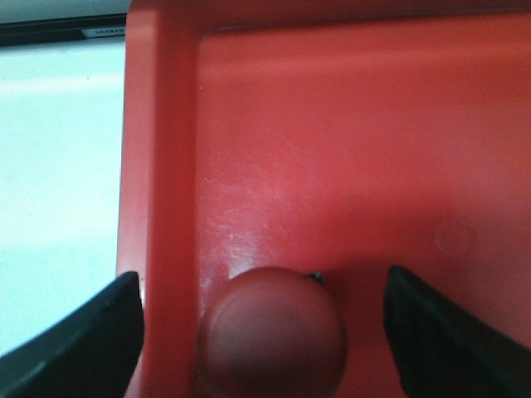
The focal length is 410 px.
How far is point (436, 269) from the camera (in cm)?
17.6
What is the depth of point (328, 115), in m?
0.193
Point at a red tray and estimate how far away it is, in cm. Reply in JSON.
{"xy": [348, 149], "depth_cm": 18.9}
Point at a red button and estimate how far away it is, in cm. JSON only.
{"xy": [272, 331], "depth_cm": 10.1}
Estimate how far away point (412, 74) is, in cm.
19.4
